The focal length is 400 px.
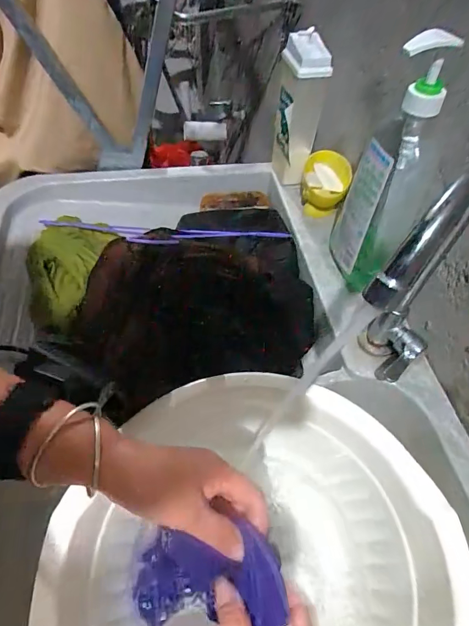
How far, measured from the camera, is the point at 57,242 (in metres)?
0.526

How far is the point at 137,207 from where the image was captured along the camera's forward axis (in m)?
0.683

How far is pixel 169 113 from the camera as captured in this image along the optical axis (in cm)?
209.5

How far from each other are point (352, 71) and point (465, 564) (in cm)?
57.9

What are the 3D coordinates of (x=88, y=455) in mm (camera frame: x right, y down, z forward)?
(-96, 94, 257)

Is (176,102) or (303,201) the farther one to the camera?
(176,102)

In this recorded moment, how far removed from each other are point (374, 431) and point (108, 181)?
552 mm

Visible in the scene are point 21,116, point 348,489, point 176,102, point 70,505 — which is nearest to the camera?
point 70,505

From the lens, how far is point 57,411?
0.851ft

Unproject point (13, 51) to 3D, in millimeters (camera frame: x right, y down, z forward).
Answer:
(-318, -375, 576)

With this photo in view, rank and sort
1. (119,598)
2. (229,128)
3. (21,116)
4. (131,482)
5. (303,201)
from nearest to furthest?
(131,482) < (119,598) < (303,201) < (21,116) < (229,128)

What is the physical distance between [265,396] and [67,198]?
0.470 metres

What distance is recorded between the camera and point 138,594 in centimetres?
42.6

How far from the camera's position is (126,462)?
264mm

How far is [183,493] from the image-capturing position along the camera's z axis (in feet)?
0.874

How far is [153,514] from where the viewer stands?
259mm

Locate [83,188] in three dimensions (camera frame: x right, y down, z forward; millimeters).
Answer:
(-249, -204, 656)

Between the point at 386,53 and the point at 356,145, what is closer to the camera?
the point at 386,53

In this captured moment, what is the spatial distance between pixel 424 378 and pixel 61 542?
404 mm

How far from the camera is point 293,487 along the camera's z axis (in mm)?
503

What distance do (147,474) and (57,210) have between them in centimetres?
53.8

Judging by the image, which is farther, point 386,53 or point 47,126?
point 47,126

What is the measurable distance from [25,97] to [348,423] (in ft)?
2.240
